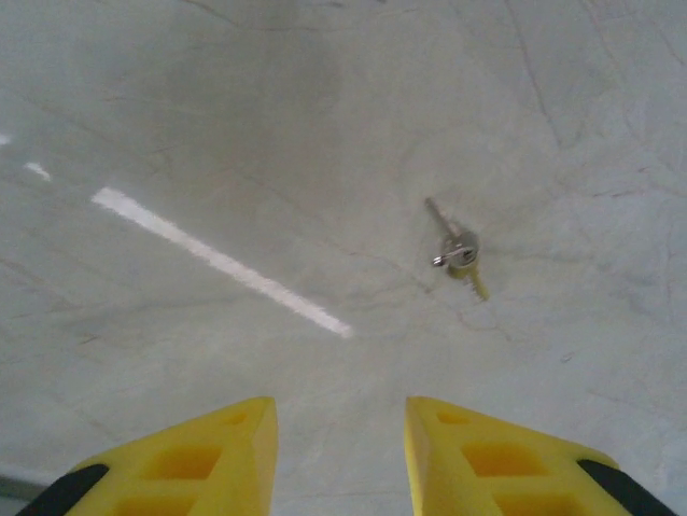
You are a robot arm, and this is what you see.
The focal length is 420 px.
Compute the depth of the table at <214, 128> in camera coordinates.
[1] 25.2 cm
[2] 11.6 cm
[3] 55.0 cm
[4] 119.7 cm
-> [2] 11.6 cm
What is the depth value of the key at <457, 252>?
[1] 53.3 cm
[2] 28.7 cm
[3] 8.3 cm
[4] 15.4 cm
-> [4] 15.4 cm
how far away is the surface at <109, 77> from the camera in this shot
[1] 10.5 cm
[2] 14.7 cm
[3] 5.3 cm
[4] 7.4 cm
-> [1] 10.5 cm
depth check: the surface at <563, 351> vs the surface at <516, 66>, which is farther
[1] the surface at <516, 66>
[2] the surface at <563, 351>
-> [2] the surface at <563, 351>
